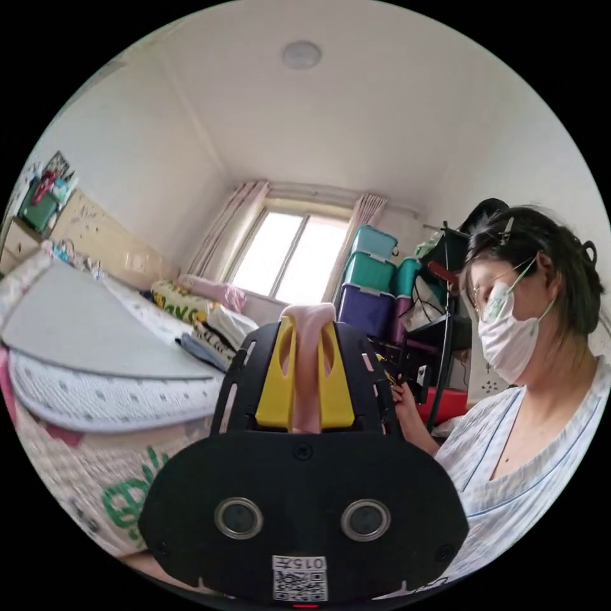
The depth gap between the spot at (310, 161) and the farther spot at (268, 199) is 2.7 ft.
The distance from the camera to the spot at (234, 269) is 11.2 ft.
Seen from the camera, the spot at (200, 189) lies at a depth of 9.6 ft.
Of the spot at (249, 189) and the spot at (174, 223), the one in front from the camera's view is the spot at (174, 223).
